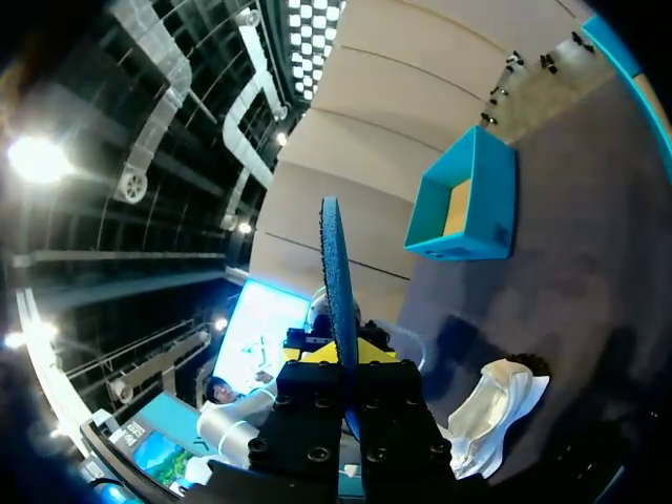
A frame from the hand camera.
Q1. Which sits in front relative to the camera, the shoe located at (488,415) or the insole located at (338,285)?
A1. the insole

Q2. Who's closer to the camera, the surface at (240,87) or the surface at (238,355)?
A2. the surface at (238,355)

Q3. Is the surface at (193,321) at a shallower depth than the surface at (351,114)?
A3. no

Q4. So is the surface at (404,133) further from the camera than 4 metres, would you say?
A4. no

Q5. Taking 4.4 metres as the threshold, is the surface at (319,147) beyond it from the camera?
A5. no

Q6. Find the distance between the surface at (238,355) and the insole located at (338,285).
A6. 1.99 metres

